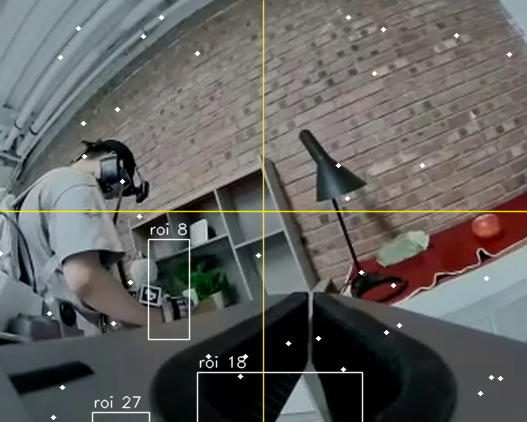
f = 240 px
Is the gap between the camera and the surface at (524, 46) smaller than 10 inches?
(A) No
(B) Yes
(A) No
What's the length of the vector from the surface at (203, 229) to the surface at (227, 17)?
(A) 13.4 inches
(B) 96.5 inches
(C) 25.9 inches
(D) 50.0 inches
(D) 50.0 inches
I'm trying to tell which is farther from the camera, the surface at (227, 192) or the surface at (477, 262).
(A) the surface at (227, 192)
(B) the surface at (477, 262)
(A) the surface at (227, 192)
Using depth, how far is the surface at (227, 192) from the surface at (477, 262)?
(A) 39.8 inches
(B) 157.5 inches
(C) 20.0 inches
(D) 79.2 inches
(A) 39.8 inches
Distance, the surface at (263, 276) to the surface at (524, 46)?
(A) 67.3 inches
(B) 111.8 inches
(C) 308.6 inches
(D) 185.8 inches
(A) 67.3 inches
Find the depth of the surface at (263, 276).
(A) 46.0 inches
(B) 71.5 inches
(A) 46.0 inches
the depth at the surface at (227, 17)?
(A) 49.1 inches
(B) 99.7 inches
(A) 49.1 inches
